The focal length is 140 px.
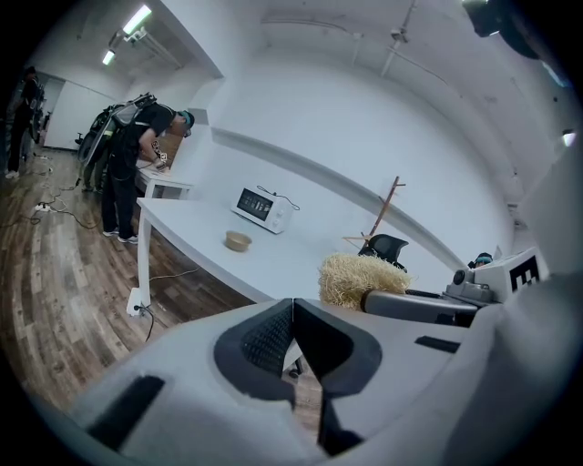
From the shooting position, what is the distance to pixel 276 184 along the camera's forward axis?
1.405 m

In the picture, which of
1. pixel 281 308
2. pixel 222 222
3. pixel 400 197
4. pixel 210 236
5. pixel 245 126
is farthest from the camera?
pixel 245 126

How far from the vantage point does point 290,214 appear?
1143mm

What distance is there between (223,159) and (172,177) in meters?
0.635

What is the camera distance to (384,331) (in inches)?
2.04

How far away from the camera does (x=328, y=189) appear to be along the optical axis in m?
1.339

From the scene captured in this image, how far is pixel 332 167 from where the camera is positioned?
118.3 centimetres

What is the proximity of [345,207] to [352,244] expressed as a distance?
0.391 meters

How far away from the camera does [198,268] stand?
4.110 feet

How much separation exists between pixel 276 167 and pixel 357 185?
84.6cm

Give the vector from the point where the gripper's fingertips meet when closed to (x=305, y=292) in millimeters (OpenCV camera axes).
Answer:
(41, 162, 360)

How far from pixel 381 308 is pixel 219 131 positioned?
2.051m

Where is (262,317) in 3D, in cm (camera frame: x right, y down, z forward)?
(-1.9, 5.7, 8.2)

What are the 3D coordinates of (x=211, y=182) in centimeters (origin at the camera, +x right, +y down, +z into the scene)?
(-99.0, -62.5, 150.8)

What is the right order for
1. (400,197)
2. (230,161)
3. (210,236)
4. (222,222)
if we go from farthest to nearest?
(230,161) > (400,197) > (222,222) > (210,236)

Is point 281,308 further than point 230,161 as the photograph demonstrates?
No

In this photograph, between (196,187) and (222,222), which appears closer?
(222,222)

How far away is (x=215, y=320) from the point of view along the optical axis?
0.229 feet

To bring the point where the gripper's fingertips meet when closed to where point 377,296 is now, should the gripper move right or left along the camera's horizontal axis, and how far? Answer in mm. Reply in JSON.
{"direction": "right", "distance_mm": 59}

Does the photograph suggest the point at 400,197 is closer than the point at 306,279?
No

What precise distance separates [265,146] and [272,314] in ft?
5.387

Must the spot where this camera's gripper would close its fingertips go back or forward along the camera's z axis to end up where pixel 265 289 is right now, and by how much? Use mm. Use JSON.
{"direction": "forward", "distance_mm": 277}

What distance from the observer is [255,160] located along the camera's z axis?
1406mm

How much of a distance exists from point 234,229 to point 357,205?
3.893ft

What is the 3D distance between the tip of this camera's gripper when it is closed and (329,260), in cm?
4.5

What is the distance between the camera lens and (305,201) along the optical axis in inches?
54.55

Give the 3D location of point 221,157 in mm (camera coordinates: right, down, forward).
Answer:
(-858, -921, 1459)
